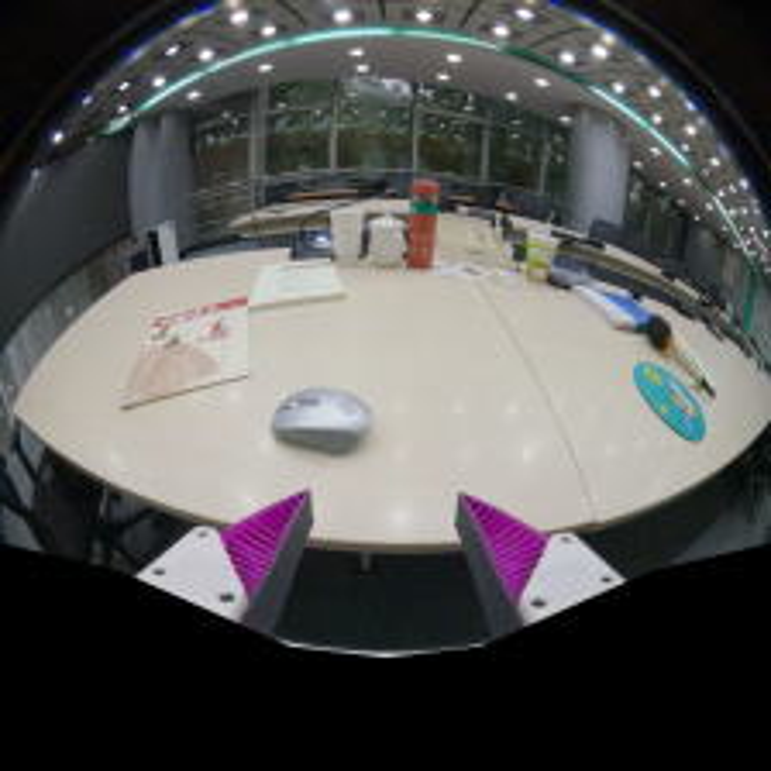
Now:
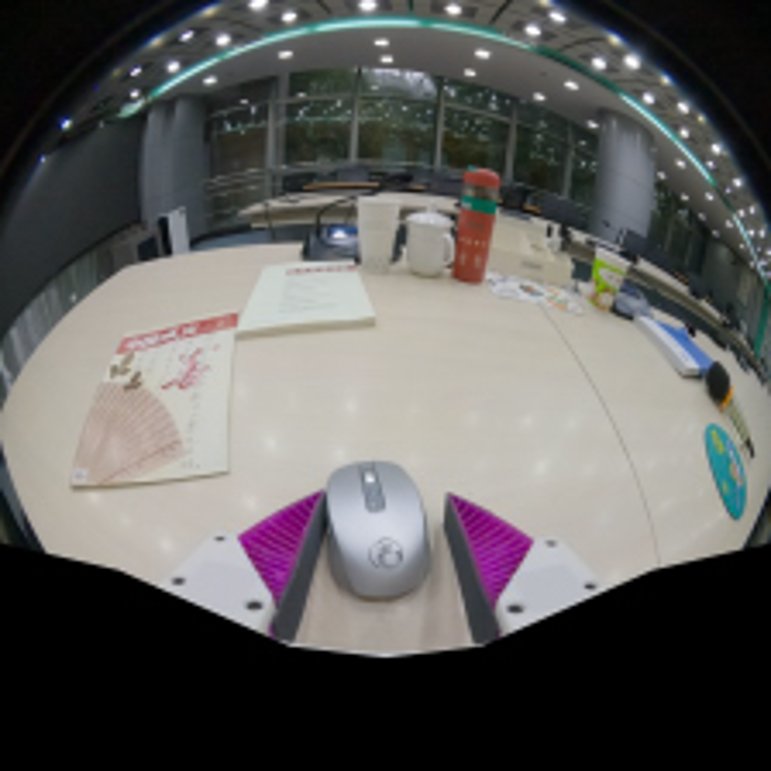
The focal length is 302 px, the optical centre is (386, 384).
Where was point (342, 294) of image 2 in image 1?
[322, 280]
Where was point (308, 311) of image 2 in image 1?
[297, 292]
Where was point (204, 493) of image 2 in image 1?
[234, 387]
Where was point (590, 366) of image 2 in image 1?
[508, 317]
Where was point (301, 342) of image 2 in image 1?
[294, 310]
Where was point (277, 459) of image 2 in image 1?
[280, 366]
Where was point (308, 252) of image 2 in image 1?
[295, 254]
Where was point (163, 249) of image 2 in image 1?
[154, 261]
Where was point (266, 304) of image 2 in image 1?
[268, 289]
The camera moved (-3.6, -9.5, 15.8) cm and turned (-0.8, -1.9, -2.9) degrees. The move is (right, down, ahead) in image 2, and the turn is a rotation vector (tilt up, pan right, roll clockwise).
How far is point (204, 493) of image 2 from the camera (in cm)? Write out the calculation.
Match in image 1: (234, 387)
Lens distortion: too large to triangulate
Estimated depth ≈ 19.1 cm
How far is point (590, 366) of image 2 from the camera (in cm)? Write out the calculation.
Match in image 1: (508, 317)
Lens distortion: too large to triangulate
Estimated depth ≈ 35.6 cm
